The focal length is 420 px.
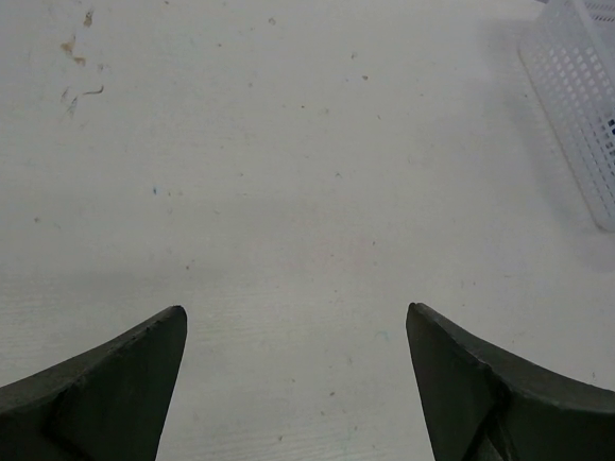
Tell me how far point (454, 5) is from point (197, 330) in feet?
1.688

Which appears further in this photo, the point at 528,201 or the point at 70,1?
the point at 528,201

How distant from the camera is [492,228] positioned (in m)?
0.430

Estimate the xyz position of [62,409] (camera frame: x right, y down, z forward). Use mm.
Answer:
(-44, 32, 74)

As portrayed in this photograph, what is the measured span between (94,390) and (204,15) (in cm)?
38.0

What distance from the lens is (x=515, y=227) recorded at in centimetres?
44.4

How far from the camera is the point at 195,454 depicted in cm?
26.5

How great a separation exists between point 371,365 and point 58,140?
288 millimetres

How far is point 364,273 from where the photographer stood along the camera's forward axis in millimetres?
356

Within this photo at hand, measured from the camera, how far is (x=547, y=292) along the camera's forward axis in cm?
43.1

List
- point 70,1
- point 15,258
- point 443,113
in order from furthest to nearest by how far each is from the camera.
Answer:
point 443,113, point 70,1, point 15,258

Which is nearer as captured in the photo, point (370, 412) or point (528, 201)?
point (370, 412)

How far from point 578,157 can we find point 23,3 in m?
0.586

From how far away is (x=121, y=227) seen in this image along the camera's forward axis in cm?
29.5

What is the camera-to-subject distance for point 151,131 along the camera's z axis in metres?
0.327

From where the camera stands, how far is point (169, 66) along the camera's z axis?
352 millimetres

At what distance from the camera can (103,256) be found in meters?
0.284

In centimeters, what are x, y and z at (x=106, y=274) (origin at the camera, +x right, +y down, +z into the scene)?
(-13.6, 3.0, 28.2)

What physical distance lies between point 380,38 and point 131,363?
454 mm

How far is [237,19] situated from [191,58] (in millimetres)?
70

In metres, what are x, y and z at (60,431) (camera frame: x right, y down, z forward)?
(-0.044, 0.036, 0.073)

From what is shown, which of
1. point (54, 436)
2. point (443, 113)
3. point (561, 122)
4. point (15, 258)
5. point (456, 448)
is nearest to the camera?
point (54, 436)
